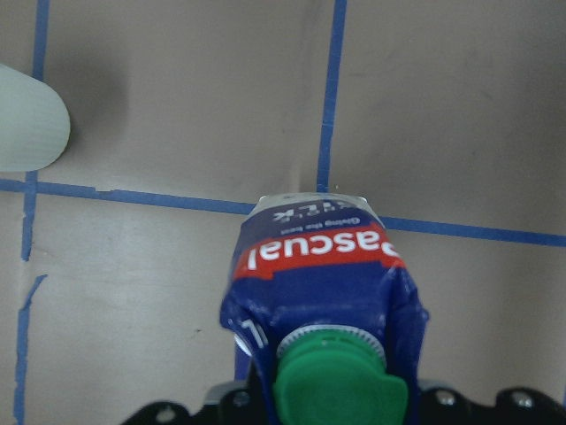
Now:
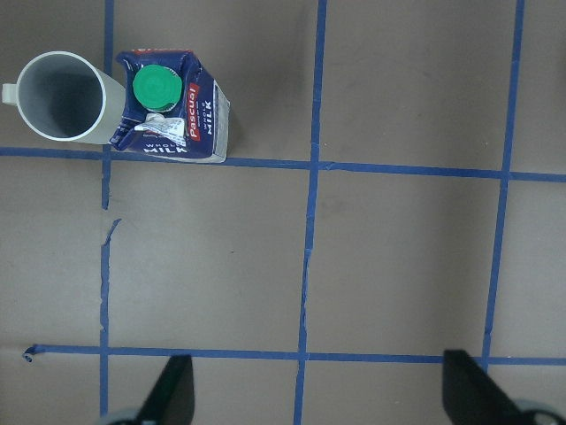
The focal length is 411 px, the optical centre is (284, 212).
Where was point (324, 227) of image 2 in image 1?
hidden
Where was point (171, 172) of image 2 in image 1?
[117, 214]
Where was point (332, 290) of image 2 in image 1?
hidden
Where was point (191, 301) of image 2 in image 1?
[136, 394]
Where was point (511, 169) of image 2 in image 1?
out of view
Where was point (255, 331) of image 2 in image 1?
out of view
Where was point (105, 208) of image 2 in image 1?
[26, 259]
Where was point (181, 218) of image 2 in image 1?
[129, 279]
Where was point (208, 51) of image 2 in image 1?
[177, 49]
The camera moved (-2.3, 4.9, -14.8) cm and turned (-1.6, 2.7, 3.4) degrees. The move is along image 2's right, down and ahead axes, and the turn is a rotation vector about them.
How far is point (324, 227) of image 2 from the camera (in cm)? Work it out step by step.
Same point in image 1: hidden, so can't triangulate
Depth ~ 50.9 cm
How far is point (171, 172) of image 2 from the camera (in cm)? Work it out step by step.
Same point in image 1: (117, 214)
Lens distortion: small
Corrected for the turn = (117, 214) rotated by (1.6, -2.7, -3.4) degrees = (94, 213)
Shift in x = 94 - 171 = -77 px
Pixels from centre = 94 - 284 = -190 px
Depth = (focal length * move right - pixels from centre * move ahead) / shift = (411 * (-2.3) - (-190) * (-14.8)) / (-77) = (-945.3 - 2812) / (-77) = -3757.3 / (-77) = 48.8 cm
